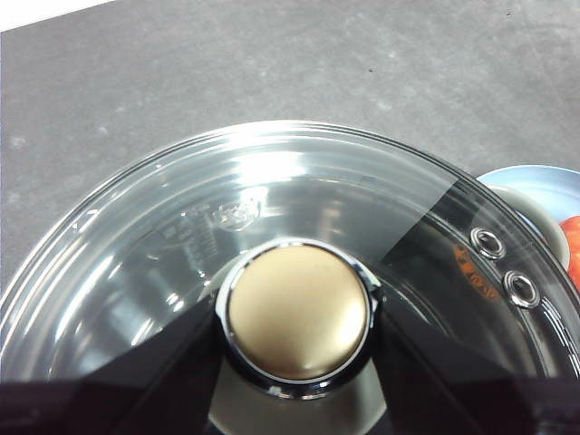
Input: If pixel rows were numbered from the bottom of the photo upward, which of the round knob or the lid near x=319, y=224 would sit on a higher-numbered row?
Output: the lid
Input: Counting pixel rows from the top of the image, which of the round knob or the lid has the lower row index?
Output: the lid
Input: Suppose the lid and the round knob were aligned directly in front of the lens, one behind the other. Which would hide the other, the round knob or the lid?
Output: the round knob
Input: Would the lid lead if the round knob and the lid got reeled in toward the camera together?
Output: no
